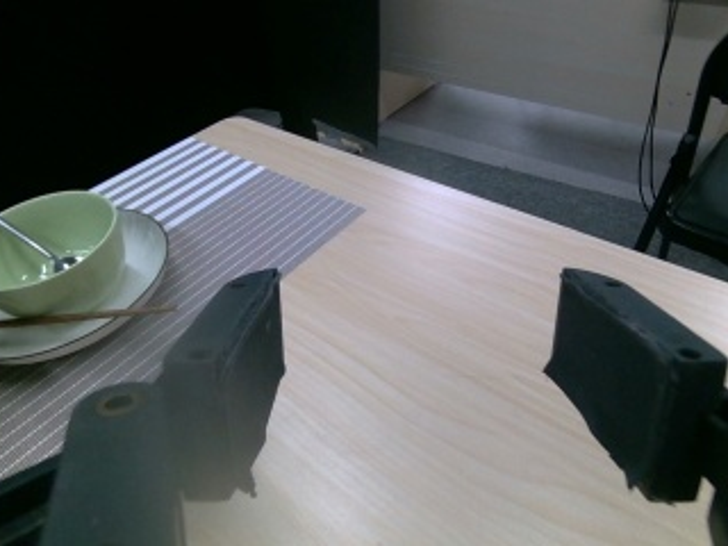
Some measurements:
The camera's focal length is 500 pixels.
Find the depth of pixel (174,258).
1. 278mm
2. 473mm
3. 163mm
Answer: 2
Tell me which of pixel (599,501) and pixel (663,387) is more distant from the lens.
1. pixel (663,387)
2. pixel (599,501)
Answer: 2
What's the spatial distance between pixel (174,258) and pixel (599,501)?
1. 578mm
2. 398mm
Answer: 2
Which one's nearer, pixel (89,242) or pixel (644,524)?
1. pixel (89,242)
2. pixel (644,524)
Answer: 2
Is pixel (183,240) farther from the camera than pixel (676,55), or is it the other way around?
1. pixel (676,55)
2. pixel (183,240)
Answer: 1
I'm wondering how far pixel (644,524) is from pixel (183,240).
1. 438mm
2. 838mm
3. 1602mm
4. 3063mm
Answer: 1
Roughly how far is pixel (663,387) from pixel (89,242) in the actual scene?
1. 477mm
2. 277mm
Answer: 1
